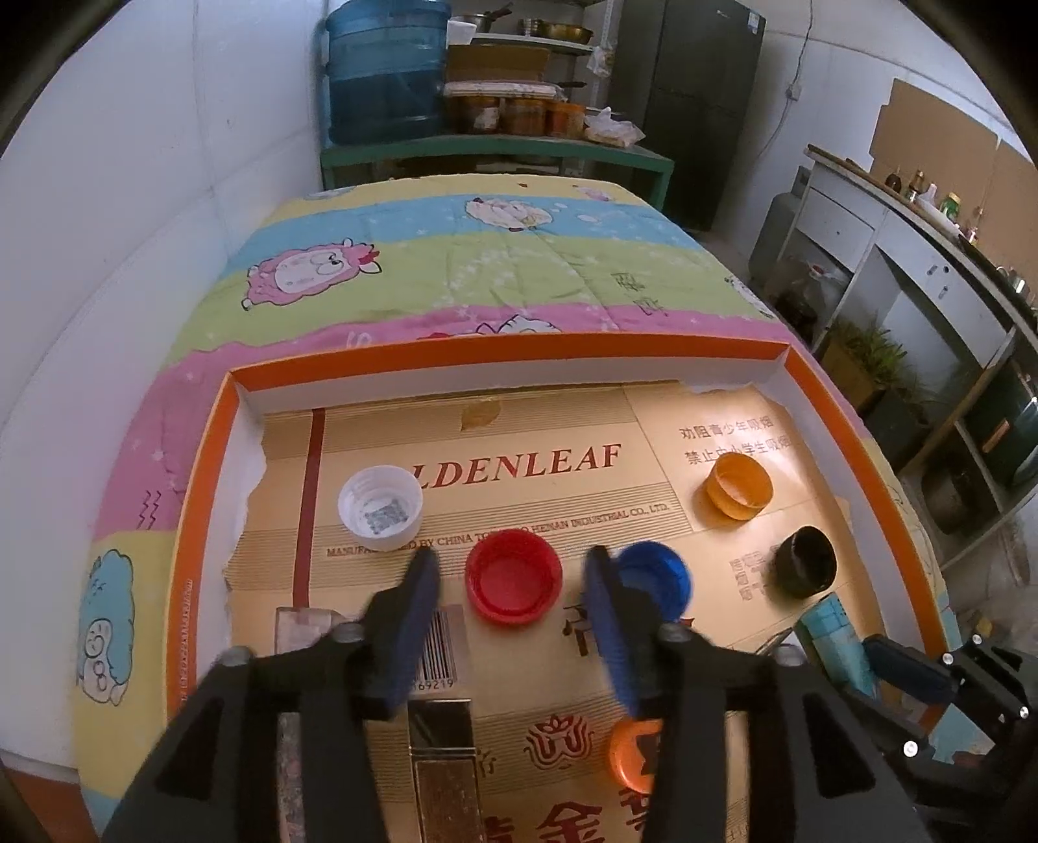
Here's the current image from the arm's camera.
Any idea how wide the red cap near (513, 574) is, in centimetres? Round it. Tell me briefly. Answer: Width-wise, the red cap near (513, 574) comes in at 3 centimetres.
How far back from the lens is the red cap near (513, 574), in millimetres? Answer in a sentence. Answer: From where the picture was taken, the red cap near (513, 574) is about 123 millimetres away.
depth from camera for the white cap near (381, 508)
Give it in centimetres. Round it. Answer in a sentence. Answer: Looking through the camera, the white cap near (381, 508) is about 13 centimetres away.
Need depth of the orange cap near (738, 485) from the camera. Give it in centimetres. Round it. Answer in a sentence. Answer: Measured from the camera, the orange cap near (738, 485) is 15 centimetres away.
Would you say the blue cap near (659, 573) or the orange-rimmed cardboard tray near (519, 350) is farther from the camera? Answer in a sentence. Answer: Of the blue cap near (659, 573) and the orange-rimmed cardboard tray near (519, 350), the more distant from the viewpoint is the orange-rimmed cardboard tray.
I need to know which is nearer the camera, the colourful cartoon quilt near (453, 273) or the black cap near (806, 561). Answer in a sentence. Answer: Of the colourful cartoon quilt near (453, 273) and the black cap near (806, 561), the lower depth value goes to the black cap.
